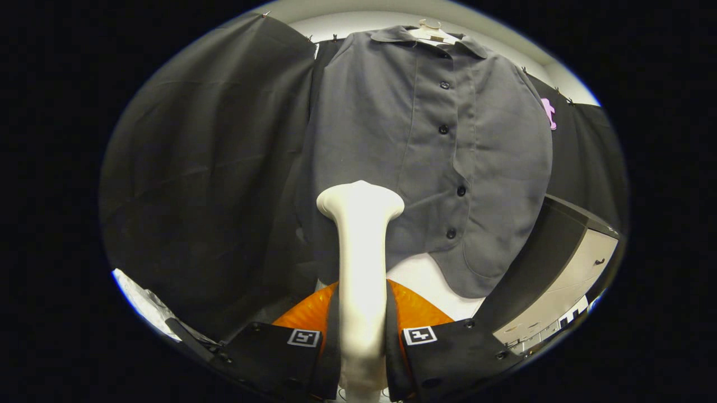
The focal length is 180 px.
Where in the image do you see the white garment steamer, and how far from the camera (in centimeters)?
[361, 252], 13.4 centimeters

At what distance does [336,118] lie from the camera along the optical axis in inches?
9.46

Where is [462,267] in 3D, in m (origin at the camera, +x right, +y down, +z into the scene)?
(0.166, 0.113, 0.262)

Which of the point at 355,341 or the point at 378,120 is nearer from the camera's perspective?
the point at 355,341

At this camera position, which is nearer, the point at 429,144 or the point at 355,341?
the point at 355,341

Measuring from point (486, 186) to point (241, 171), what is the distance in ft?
2.526

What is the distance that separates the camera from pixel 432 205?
0.261 metres

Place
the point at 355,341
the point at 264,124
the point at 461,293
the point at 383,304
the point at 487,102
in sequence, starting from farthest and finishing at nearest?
the point at 264,124, the point at 461,293, the point at 487,102, the point at 383,304, the point at 355,341

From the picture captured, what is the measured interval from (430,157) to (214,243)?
75.6 centimetres

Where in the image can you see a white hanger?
(430, 31)

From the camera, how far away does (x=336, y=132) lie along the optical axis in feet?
0.809

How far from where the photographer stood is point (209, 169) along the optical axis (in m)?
0.438

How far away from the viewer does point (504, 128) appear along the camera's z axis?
206mm

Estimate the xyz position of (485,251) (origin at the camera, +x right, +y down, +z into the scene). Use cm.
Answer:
(19.8, 7.9, 24.4)

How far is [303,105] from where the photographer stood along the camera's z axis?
861 mm

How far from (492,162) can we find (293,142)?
925 mm

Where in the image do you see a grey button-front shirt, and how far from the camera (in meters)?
(431, 151), 0.247 meters

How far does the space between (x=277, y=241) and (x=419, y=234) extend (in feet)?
2.775

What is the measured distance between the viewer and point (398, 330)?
70 mm

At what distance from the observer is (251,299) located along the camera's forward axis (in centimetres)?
71.1
